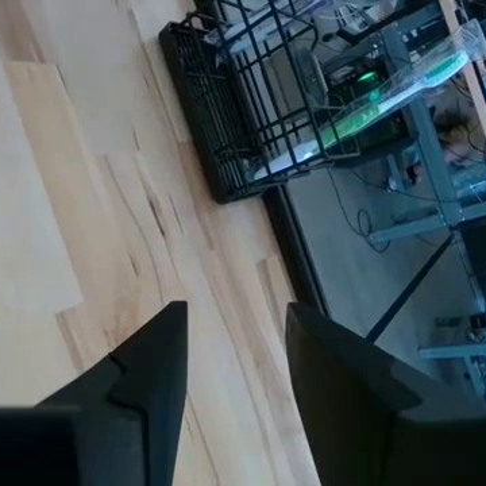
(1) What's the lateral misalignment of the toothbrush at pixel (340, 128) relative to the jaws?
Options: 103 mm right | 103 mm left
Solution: 103 mm right
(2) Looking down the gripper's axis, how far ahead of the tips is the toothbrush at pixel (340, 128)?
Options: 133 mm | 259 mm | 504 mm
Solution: 259 mm
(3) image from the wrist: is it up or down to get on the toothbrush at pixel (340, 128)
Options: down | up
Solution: up
